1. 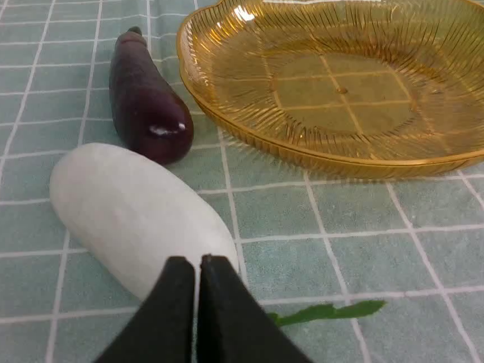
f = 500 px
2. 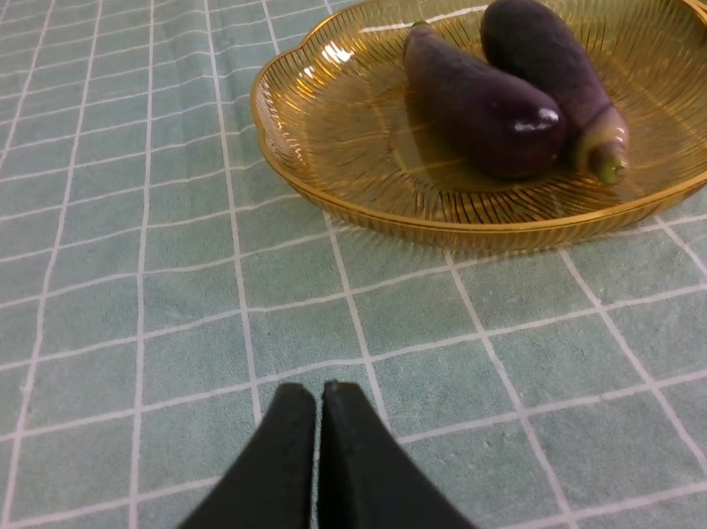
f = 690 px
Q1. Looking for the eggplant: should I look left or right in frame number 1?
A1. Left.

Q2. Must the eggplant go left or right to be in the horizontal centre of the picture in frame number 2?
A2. Left.

